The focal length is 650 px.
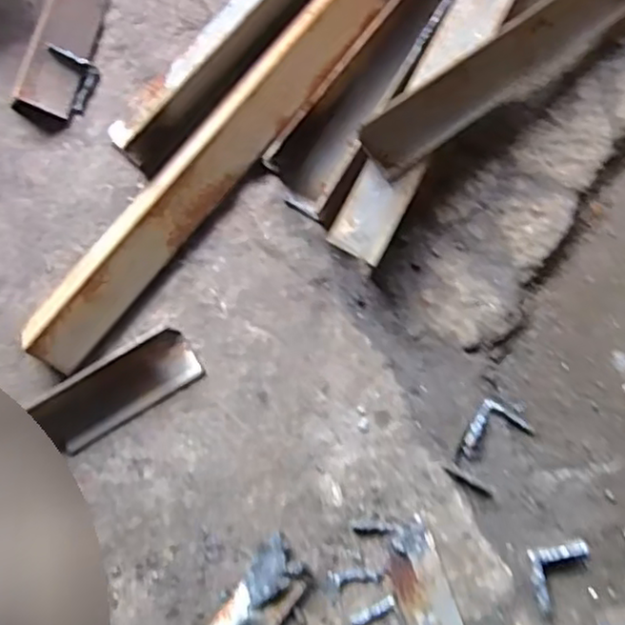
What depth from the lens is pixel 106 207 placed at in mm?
522

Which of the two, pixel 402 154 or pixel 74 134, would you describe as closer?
pixel 402 154

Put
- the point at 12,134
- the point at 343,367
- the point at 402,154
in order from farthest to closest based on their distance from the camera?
the point at 12,134 > the point at 343,367 > the point at 402,154

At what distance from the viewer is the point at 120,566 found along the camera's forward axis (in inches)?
19.60

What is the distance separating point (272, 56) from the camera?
19.05 inches

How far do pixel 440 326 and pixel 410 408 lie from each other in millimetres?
63

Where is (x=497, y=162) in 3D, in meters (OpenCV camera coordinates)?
(0.144, -0.117, 0.481)

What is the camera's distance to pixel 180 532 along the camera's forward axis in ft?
1.619

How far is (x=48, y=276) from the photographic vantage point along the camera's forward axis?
52.8 centimetres

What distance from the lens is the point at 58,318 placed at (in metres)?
0.489

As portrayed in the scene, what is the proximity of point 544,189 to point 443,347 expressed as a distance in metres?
0.143

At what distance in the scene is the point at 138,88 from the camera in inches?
20.62

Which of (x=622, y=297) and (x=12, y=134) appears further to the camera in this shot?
(x=12, y=134)

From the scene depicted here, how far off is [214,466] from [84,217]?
0.698 feet

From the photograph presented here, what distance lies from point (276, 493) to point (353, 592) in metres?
0.083

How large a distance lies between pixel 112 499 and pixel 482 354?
0.281m

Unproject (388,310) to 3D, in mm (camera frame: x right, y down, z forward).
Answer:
(58, -3, 486)

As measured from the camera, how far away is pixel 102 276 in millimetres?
486

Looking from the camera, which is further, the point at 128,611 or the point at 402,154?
the point at 128,611

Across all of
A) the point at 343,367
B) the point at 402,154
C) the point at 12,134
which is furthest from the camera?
the point at 12,134

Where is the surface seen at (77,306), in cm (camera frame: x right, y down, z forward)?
(-16.2, -0.8, 48.9)

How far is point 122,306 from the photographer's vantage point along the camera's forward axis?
501 mm

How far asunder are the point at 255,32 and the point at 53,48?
6.22 inches
